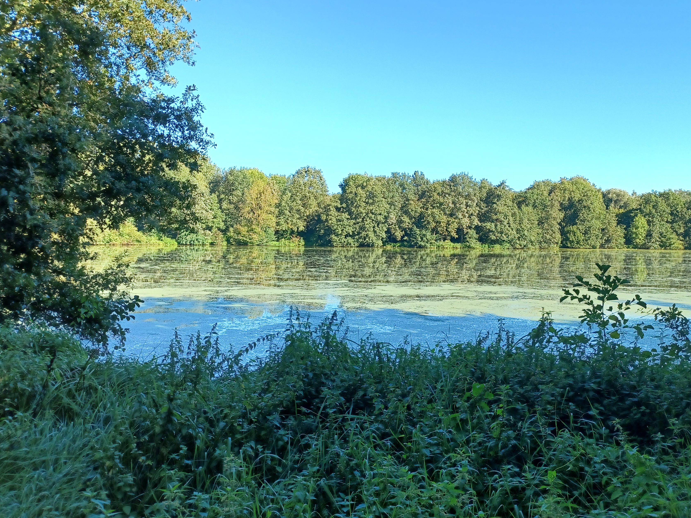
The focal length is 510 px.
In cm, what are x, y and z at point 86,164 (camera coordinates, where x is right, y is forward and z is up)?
(-361, 704, 132)

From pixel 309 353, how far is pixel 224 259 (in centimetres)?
2580

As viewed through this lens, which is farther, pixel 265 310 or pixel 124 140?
pixel 265 310

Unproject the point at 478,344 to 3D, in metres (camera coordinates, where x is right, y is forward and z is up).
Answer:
(1.35, 5.14, -0.86)

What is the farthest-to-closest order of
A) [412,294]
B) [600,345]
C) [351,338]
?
[412,294]
[351,338]
[600,345]

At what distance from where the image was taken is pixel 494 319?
10350 millimetres

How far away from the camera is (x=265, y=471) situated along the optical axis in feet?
10.1

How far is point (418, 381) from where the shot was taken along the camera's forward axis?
13.1 ft

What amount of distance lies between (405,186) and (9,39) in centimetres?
5944

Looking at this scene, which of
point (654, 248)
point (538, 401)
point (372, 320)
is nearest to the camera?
point (538, 401)

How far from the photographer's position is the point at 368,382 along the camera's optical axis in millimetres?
4000

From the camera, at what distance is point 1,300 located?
19.2 ft

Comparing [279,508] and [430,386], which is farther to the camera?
[430,386]

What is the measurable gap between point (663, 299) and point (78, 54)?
45.0 feet

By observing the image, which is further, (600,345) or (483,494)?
(600,345)

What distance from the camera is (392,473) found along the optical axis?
280 cm

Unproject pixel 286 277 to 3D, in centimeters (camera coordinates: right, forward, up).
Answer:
(-230, 1964, -71)

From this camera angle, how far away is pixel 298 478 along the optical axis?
269cm

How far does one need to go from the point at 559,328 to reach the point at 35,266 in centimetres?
754

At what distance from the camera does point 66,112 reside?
5.37m

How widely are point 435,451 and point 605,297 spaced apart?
2.92 meters

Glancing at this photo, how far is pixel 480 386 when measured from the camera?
11.4 ft

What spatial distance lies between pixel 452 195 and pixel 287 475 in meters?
54.2
